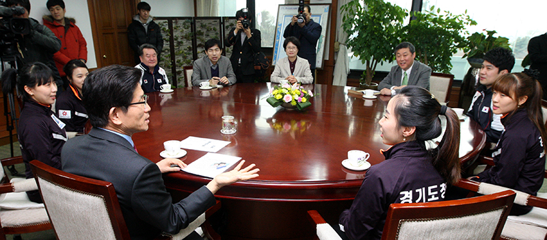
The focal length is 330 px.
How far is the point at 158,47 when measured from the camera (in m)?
5.15

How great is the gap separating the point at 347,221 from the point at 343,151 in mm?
533

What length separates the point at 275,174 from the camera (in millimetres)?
1423

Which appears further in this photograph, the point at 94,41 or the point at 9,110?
the point at 94,41

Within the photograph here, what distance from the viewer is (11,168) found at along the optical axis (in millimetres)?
3033

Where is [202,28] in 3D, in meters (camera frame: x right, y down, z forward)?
(-1.22, -1.58, 5.65)

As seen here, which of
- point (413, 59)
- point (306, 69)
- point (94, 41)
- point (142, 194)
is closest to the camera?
point (142, 194)

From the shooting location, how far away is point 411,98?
1175 millimetres

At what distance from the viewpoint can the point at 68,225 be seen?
1118 millimetres

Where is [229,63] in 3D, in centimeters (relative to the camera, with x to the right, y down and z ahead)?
(-53, -68, 393)

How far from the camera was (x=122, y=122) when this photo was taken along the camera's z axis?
117 cm

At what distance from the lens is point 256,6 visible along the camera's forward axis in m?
6.03

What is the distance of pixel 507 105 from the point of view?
69.9 inches

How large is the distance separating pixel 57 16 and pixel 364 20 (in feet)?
12.9

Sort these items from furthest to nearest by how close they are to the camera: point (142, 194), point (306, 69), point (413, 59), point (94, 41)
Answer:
point (94, 41)
point (306, 69)
point (413, 59)
point (142, 194)

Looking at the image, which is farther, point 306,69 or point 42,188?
point 306,69

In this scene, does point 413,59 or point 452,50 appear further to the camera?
point 452,50

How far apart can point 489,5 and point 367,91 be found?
3.21 metres

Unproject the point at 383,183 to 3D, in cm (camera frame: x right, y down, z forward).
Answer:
(36, 21, 108)

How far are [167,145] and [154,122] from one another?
2.19 feet

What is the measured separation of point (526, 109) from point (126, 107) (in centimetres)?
192

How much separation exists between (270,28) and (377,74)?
2097 millimetres

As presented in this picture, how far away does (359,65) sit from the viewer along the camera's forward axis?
18.9 ft
